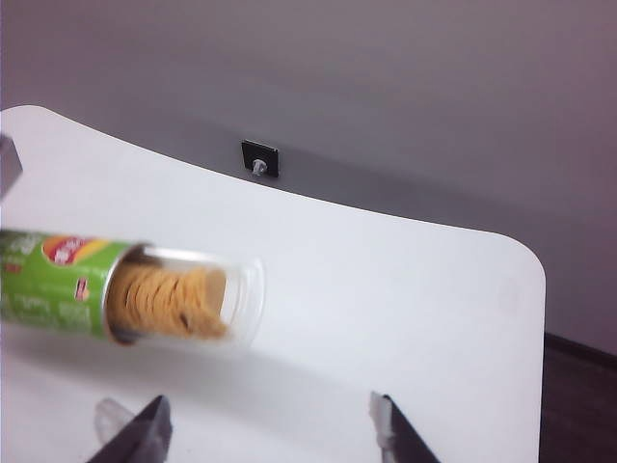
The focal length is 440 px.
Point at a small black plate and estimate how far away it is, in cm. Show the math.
Location: (258, 153)
Endpoints: (242, 156), (278, 162)
Apparent span = sqrt((278 - 242)**2 + (162 - 156)**2) = 36 px
Actual span ~ 9.2 cm
Depth = focal length * actual span / apparent span = 440 * 9.2 / 36 = 112.4 cm
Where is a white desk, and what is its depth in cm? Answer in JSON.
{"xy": [386, 290], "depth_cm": 45.9}
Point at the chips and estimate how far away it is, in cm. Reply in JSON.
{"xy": [169, 300], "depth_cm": 26.2}
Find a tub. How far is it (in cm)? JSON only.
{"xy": [48, 280], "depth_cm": 26.6}
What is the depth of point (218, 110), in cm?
97.7
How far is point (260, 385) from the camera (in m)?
0.393
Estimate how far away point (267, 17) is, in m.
0.753
